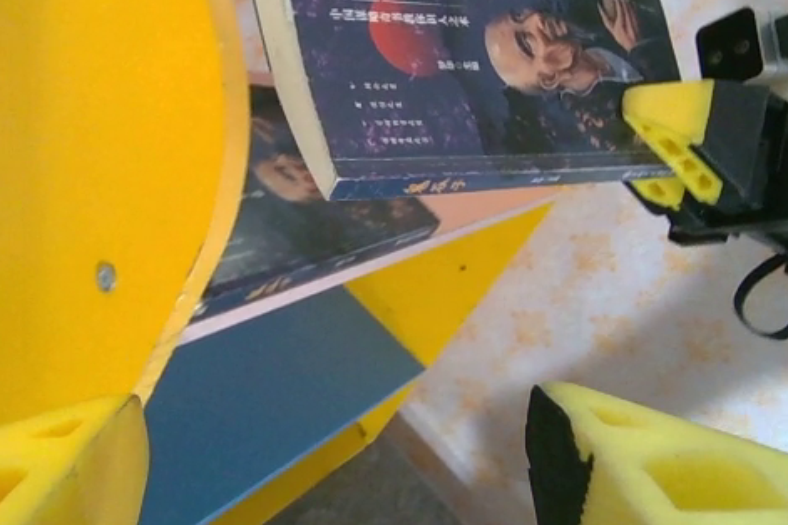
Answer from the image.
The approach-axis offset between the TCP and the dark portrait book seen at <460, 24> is 223 millimeters.
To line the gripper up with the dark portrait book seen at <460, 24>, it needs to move 51 millimeters to the right.
